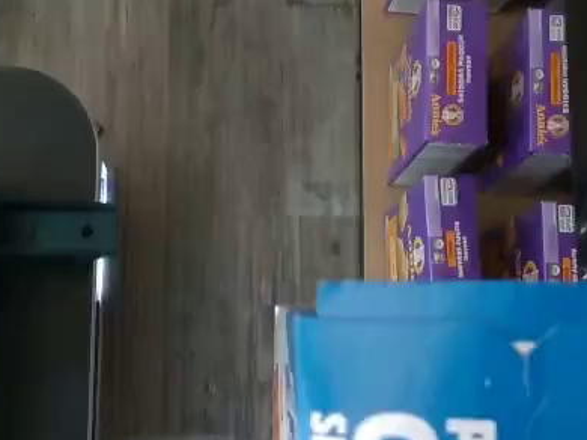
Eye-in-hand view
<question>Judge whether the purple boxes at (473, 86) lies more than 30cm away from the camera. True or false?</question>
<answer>true</answer>
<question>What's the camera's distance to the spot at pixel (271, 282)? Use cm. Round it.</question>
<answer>105cm</answer>
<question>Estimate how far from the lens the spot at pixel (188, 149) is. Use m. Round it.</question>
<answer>1.07m</answer>
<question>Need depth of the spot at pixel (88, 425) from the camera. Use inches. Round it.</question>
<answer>27in</answer>
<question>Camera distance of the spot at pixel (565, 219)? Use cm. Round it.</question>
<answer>82cm</answer>
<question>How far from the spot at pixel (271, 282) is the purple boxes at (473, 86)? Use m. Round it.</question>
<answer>0.35m</answer>
